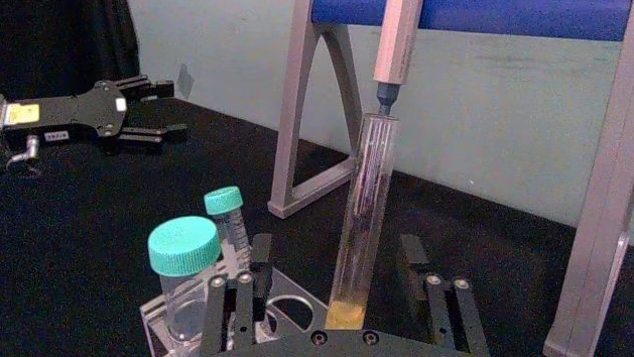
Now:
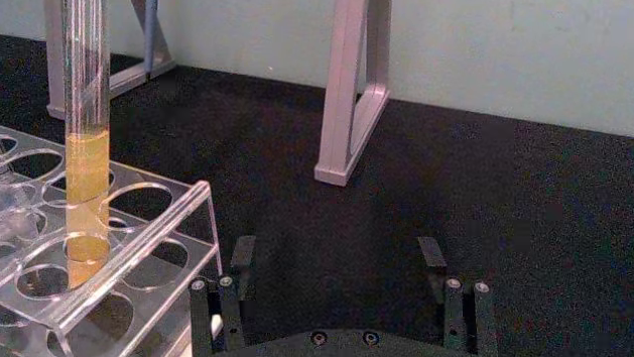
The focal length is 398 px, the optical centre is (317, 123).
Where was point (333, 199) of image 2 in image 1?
out of view
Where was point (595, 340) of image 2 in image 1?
out of view
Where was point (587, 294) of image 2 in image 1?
out of view
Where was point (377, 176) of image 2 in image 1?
out of view
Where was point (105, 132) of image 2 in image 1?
[361, 306]
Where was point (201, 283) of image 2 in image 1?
on the gripper
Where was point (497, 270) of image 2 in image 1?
out of view
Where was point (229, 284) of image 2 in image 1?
on the gripper
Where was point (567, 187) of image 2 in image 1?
out of view
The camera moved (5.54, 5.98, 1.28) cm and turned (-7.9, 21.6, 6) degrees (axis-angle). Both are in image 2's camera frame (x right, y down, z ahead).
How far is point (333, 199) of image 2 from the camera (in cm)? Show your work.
Same point in image 1: out of view, so can't triangulate
Estimated depth ≈ 28.9 cm
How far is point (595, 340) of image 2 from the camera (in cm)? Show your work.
Same point in image 1: out of view, so can't triangulate
Estimated depth ≈ 19.9 cm
